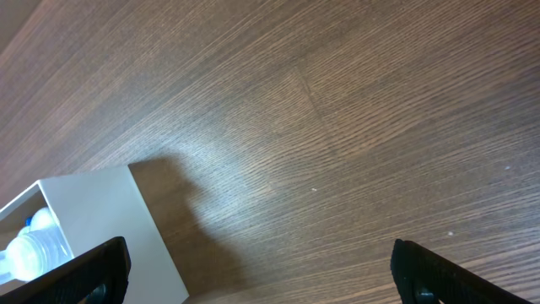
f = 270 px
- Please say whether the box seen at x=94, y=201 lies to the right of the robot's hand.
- no
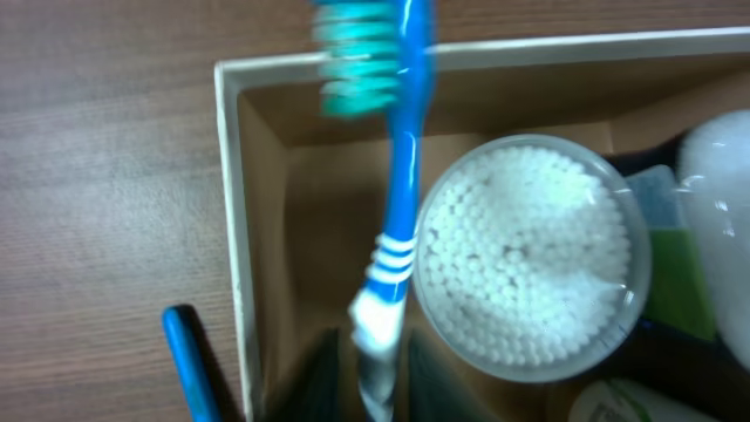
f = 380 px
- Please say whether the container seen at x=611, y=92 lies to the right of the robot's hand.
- yes
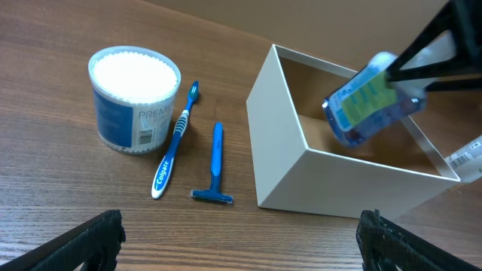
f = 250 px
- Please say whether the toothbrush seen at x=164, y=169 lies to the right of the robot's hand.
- no
